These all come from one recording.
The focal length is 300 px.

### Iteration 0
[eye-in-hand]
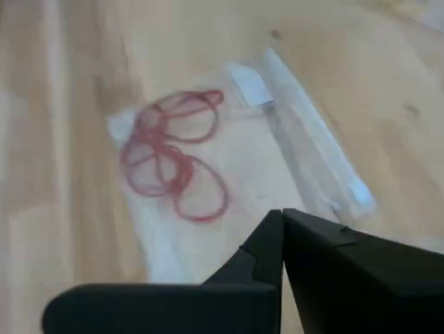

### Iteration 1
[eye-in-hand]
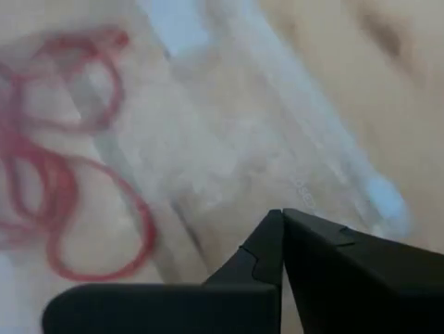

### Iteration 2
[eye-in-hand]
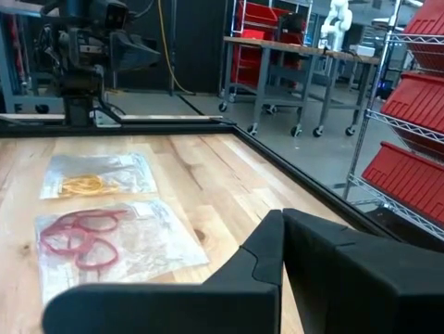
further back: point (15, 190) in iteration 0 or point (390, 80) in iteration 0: Point (15, 190) in iteration 0
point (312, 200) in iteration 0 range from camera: 20.4cm
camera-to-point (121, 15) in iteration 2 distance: 53.6cm
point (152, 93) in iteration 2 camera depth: 441.2cm
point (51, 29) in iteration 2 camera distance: 56.8cm
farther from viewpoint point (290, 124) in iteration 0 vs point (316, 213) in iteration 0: Point (290, 124) in iteration 0
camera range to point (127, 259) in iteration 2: 33.7cm
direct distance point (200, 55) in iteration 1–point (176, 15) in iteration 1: 2.6cm
